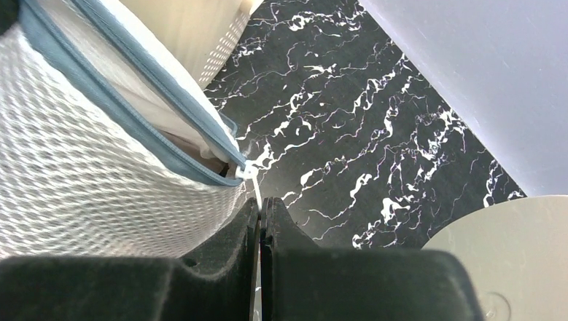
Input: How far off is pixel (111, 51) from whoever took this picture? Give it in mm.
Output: 95 mm.
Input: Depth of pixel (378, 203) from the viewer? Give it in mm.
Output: 430 mm.
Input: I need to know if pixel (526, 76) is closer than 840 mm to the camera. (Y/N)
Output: Y.
